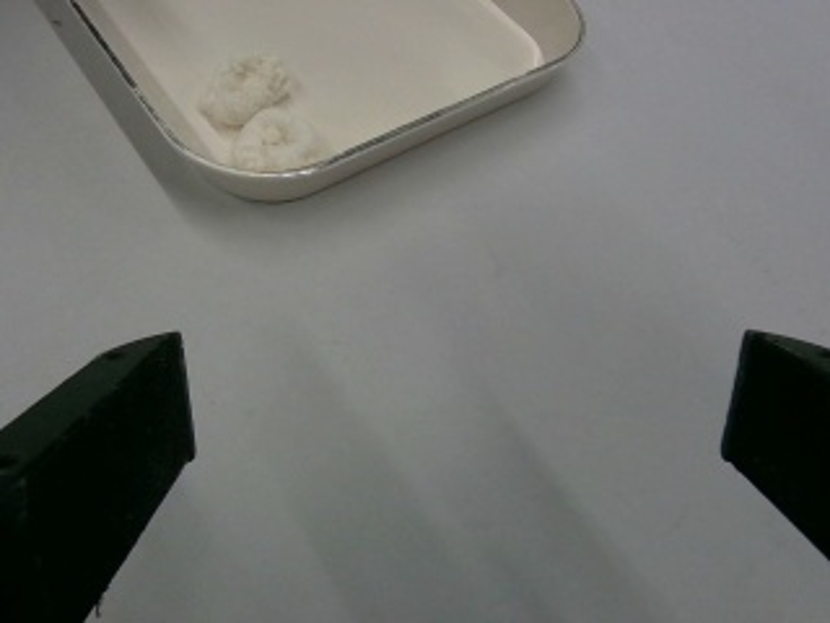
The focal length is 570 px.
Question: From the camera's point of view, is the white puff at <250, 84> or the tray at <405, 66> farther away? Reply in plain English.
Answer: Of the tray at <405, 66> and the white puff at <250, 84>, the more remote from the camera is the tray.

